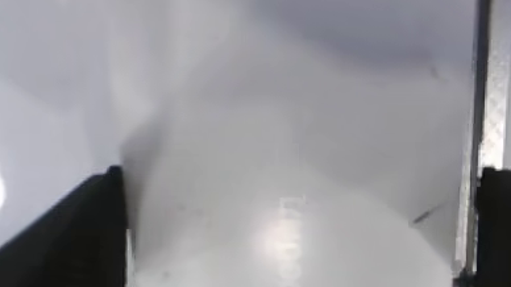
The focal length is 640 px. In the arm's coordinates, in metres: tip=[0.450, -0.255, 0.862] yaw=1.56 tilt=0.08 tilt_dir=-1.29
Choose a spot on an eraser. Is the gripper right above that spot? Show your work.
Eraser: pixel (291, 104)
Where the gripper would land: (299, 214)
Offset right in the image ~ -0.001 m
Offset up in the image ~ 0.021 m
Image right, in the arm's axes = (cos(yaw), sin(yaw)) = (cos(1.56), sin(1.56)) = (0.011, 1.000)
Image up, in the arm's axes = (-sin(yaw), cos(yaw)) = (-1.000, 0.011)
Move = offset right * image right + offset up * image up = -0.001 * (0.011, 1.000) + 0.021 * (-1.000, 0.011) = (-0.021, -0.001) m
New position = tip + move = (0.450, -0.255) + (-0.021, -0.001) = (0.429, -0.256) m
Length of the move = sqrt((-0.021)**2 + (-0.001)**2) = 0.021 m
Lined up (within 0.02 m)? 0.021 >= 0.02, so no
